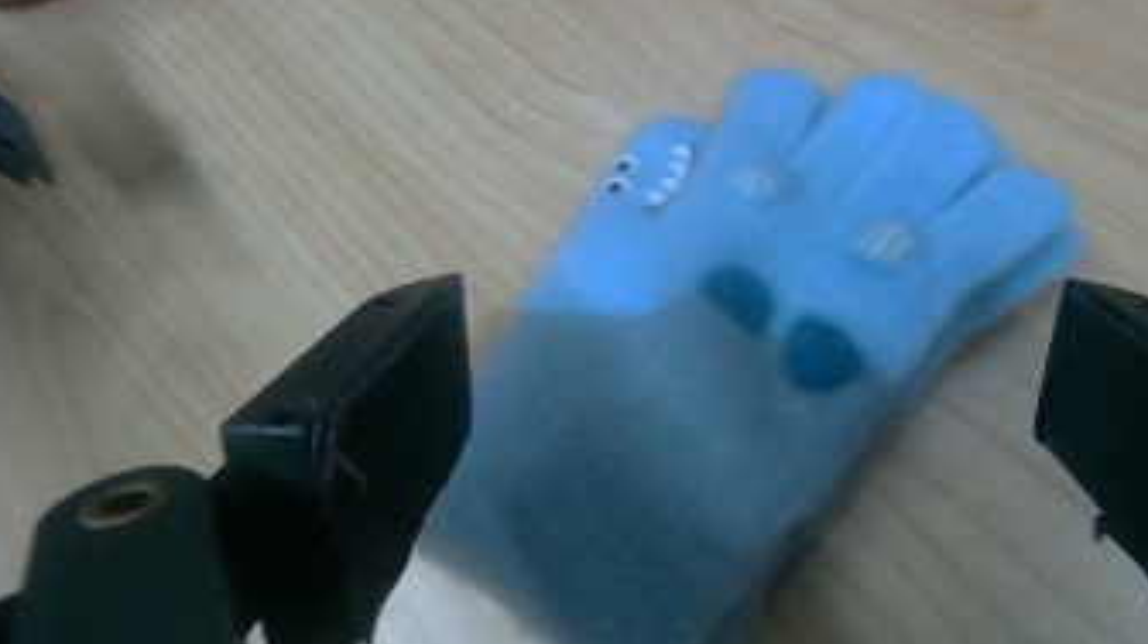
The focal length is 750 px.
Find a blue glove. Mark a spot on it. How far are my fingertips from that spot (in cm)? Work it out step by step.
Where the fingertips would meet: pixel (739, 330), depth ~ 11.2 cm
Blue glove: pixel (762, 357), depth ~ 13.5 cm
Forward = object depth - fingertip depth = 13.5 - 11.2 = 2.3 cm
Right of the fingertips ~ 0.6 cm
Down from the fingertips ~ 0.6 cm
Total distance = sqrt(forward**2 + right**2 + down**2) = sqrt(2.3**2 + 0.6**2 + 0.6**2) = 2.5 cm
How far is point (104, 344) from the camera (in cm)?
17.2
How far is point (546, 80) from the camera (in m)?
0.195
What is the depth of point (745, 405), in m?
0.131
